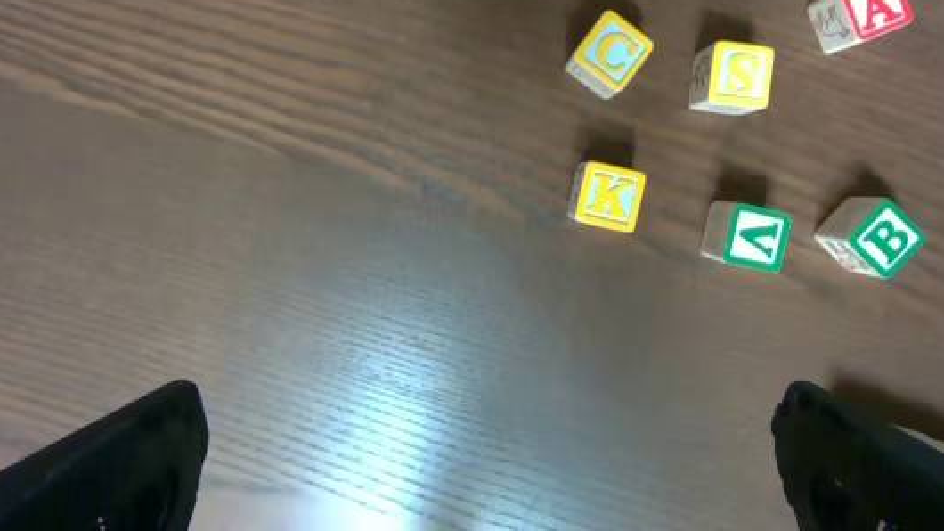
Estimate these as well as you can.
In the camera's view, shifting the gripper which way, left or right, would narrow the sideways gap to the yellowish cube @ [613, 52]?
Right.

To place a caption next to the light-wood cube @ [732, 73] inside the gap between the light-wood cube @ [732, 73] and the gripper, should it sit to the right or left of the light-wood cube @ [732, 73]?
Left.

